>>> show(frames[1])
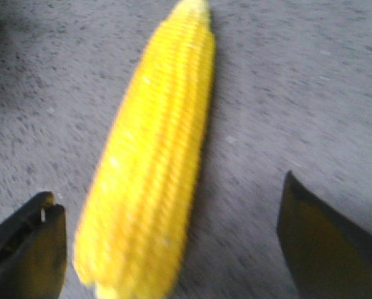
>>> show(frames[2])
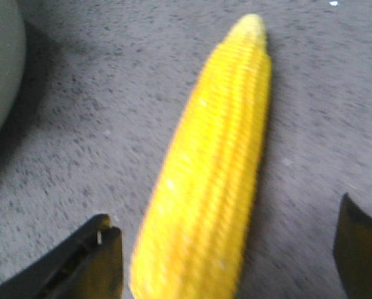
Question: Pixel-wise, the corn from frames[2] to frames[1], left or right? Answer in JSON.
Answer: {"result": "left"}

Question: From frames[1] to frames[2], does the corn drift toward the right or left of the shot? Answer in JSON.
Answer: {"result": "right"}

